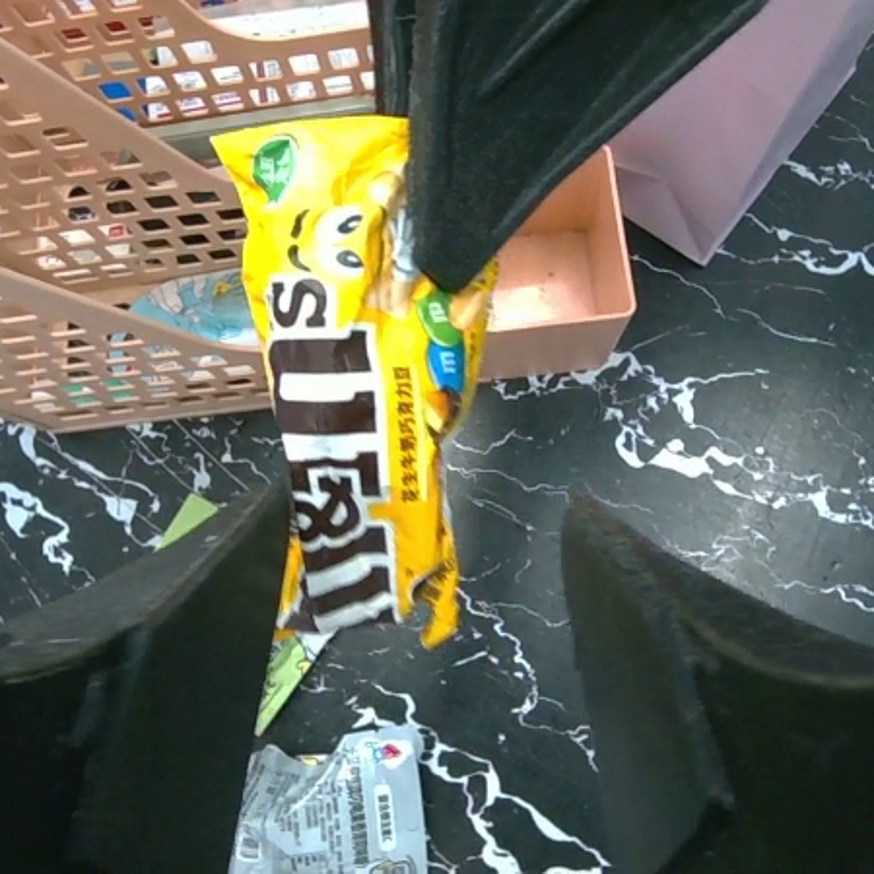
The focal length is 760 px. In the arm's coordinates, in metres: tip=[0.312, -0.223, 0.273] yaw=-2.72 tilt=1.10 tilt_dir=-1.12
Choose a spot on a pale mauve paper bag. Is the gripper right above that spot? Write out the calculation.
Pale mauve paper bag: at (698, 156)
Where the gripper would land: (420, 509)
Error right in the picture ~ 0.111 m
Error up in the picture ~ 0.177 m
Picture right, in the arm's axes = (cos(yaw), sin(yaw)) = (cos(-2.72), sin(-2.72)) = (-0.912, -0.409)
Picture up, in the arm's axes = (-sin(yaw), cos(yaw)) = (0.409, -0.912)
Move = error right * picture right + error up * picture up = 0.111 * (-0.912, -0.409) + 0.177 * (0.409, -0.912) = (-0.029, -0.207) m
Goal = tip + move = (0.312, -0.223) + (-0.029, -0.207) = (0.283, -0.430) m
Length of the move = sqrt((-0.029)**2 + (-0.207)**2) = 0.209 m
Lined up (within 0.02 m)? 0.209 >= 0.02, so no
